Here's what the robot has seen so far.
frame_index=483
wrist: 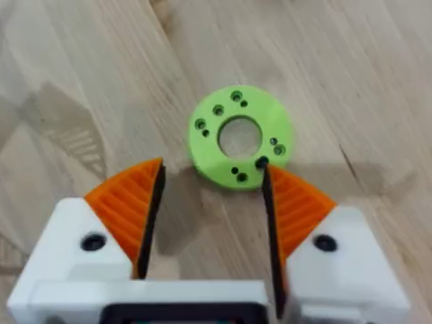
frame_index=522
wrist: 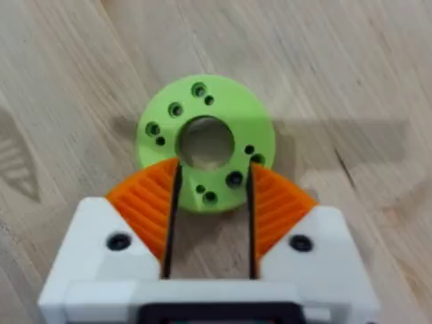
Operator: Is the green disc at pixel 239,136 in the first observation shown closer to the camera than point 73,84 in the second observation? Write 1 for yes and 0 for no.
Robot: 0
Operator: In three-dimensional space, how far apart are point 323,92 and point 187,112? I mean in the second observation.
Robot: approximately 9.5cm
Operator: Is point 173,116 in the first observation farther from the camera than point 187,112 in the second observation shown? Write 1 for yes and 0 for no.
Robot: 1
